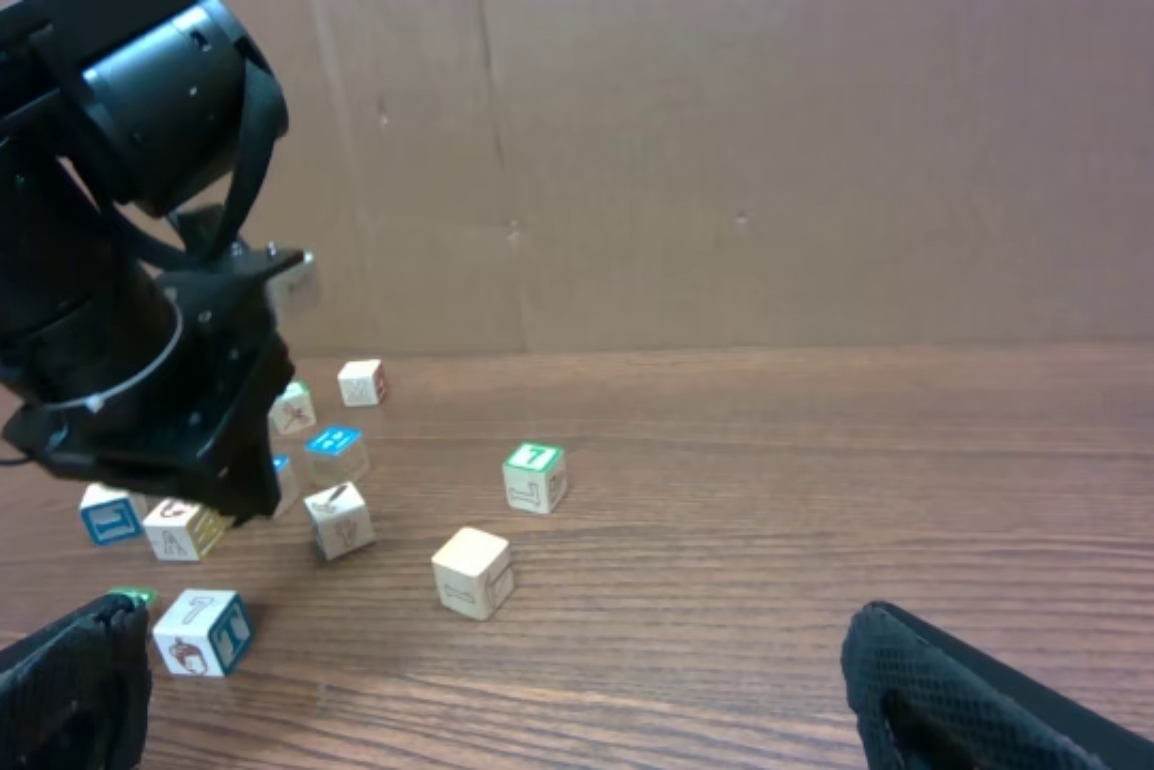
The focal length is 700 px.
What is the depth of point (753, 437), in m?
0.47
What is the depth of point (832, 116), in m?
0.51
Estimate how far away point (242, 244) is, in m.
0.33
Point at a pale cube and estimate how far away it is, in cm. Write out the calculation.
Pixel: (471, 563)
Edge pixels: (443, 604), (505, 542)
Apparent span = sqrt((505 - 443)**2 + (604 - 542)**2) = 88 px
True span ~ 4.6 cm
Depth = focal length * true span / apparent span = 700 * 4.6 / 88 = 36.6 cm
